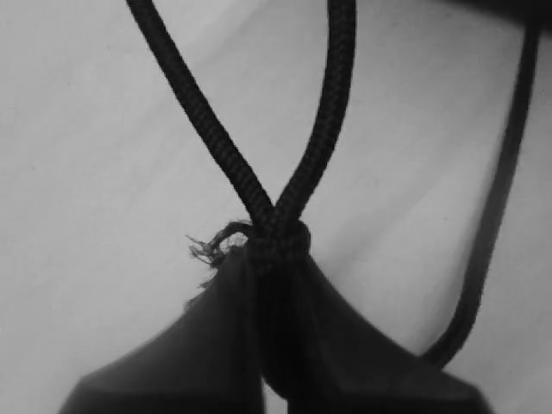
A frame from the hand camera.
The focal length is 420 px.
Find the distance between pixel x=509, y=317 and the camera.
0.190 m
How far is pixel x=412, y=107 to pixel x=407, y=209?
0.056 m
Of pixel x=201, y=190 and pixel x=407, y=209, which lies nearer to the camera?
pixel x=407, y=209
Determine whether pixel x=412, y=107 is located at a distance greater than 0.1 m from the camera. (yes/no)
yes
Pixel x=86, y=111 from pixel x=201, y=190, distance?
0.107 m
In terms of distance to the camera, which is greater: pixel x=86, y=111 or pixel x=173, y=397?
pixel x=86, y=111
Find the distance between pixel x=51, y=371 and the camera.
0.245 m
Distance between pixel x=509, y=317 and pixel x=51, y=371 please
0.242 m
